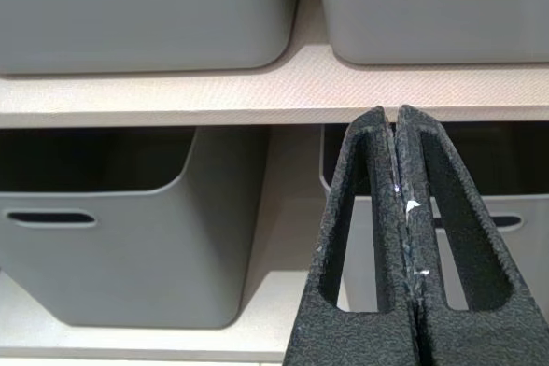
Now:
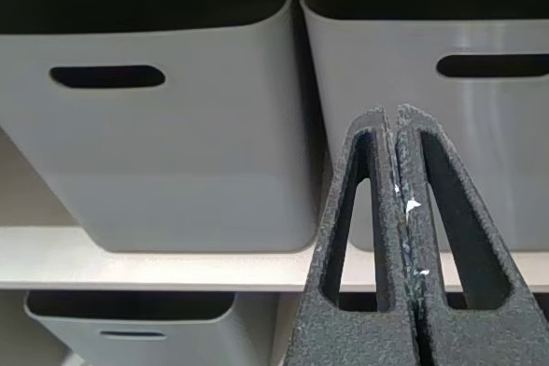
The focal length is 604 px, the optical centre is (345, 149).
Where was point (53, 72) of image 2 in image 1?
out of view
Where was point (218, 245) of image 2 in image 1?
[151, 59]
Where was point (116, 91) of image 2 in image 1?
out of view
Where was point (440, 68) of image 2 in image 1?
out of view
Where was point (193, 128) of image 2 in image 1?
out of view
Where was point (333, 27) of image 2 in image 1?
out of view
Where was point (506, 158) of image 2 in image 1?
out of view
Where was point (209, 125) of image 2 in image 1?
out of view
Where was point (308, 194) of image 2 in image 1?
out of view
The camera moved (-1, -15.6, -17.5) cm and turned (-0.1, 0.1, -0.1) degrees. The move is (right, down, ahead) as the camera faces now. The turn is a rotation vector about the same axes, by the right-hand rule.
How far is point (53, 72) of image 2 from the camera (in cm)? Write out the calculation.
In image 1: out of view, so can't triangulate
Depth ≈ 40.8 cm
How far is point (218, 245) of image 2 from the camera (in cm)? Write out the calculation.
In image 1: (151, 59)
Lens distortion: small
Without the rotation = (151, 59) rotated by (0.1, -0.1, 0.1) degrees = (150, 58)
Disparity in y = 58 − 245 = -187 px
Pixels from centre = 58 − 149 = -91 px
Depth = (focal length × move down − pixels from centre × move ahead) / disparity = (604 × (-15.6) − (-91) × (-17.5)) / (-187) = (-9422.4 − 1592.5) / (-187) = -11014.9 / (-187) = 58.9 cm
